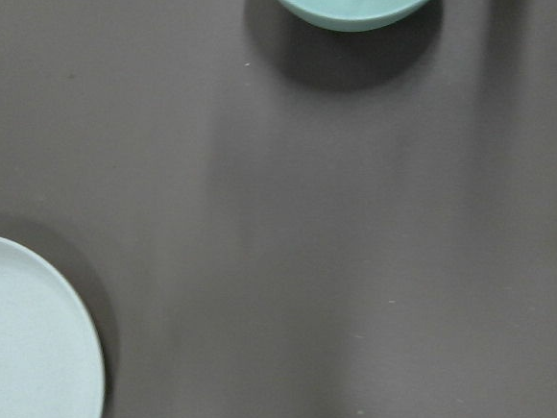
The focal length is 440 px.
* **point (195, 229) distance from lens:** 12 inches.
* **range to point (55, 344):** 13 inches.
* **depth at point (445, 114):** 12 inches.
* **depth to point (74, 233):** 13 inches.
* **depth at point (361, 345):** 12 inches.
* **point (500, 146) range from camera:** 11 inches.
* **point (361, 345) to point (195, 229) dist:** 5 inches.
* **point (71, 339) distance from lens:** 12 inches.
